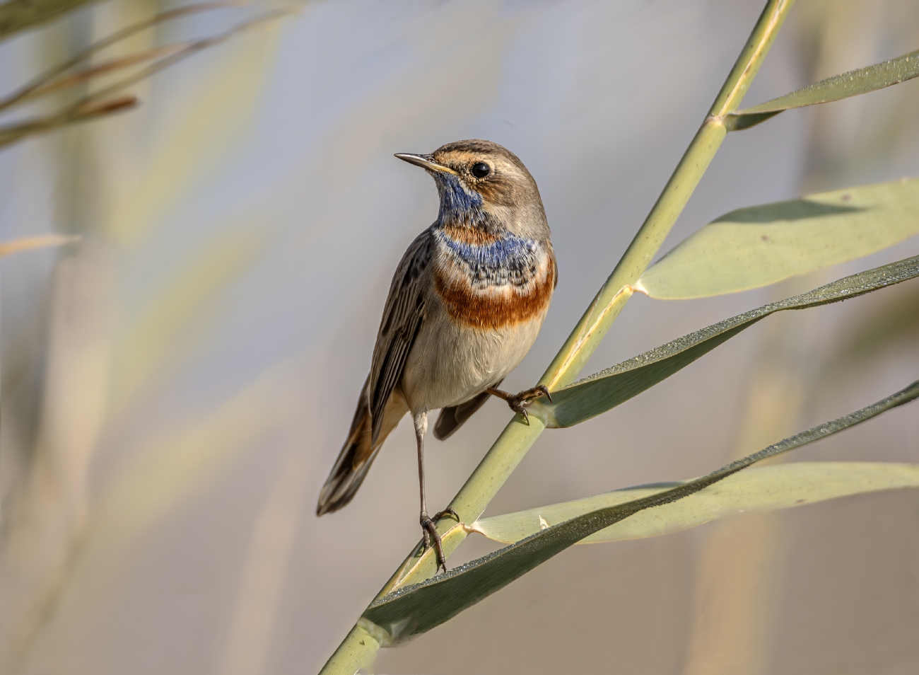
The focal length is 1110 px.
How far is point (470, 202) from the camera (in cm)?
32.1
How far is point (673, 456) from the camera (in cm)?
38.1
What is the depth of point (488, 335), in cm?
31.4
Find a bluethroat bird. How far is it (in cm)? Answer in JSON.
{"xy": [456, 313], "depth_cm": 31.6}
